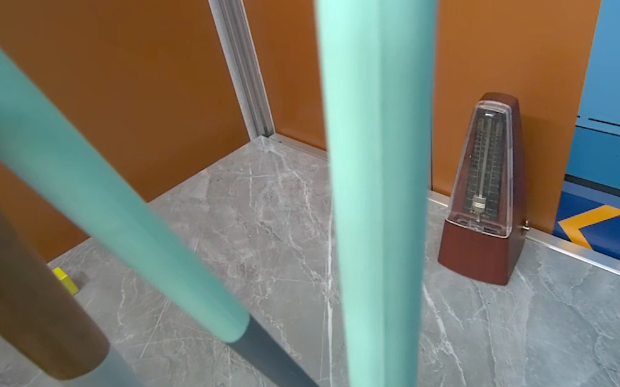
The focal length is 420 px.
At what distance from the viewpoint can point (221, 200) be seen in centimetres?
74.2

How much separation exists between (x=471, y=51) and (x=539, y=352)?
348 millimetres

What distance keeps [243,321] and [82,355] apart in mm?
57

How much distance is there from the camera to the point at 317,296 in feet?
1.735

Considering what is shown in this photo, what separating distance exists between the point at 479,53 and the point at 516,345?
333 mm

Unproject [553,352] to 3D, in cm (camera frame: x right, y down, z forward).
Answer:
(25.5, 15.5, 39.5)

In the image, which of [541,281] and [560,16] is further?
[541,281]

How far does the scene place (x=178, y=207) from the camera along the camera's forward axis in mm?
748

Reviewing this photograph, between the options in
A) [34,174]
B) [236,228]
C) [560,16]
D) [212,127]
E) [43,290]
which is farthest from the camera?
[212,127]

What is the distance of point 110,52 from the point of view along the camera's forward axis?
2.392 feet

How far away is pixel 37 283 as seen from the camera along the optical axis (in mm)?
122

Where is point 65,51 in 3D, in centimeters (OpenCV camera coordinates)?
(-33.7, -18.4, 69.2)

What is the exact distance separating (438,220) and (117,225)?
0.550 meters

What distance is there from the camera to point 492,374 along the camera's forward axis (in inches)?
15.46

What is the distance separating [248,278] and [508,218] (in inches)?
13.44

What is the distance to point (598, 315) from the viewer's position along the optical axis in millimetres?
414

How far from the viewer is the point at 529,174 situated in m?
0.536

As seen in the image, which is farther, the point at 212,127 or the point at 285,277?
the point at 212,127

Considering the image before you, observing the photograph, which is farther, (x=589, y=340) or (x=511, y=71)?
(x=511, y=71)

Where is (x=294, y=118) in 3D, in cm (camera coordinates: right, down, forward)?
(-2.2, -13.6, 87.3)

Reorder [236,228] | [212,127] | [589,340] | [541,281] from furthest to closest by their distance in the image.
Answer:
1. [212,127]
2. [236,228]
3. [541,281]
4. [589,340]

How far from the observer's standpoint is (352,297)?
0.061 meters

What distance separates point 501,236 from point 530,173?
0.137 meters
